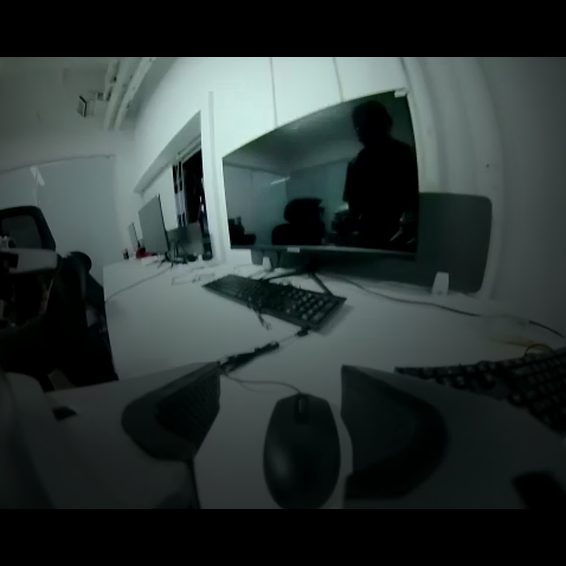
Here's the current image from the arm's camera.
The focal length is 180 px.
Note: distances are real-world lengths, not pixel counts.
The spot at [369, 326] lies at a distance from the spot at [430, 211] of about 32.7 cm.
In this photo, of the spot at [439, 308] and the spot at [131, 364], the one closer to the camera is the spot at [131, 364].
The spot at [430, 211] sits 34.5 cm from the camera.
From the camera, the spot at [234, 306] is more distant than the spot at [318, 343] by 16.1 cm.
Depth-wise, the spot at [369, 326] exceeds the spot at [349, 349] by 4.9 cm.
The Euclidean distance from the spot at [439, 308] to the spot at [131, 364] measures 63.1 cm.
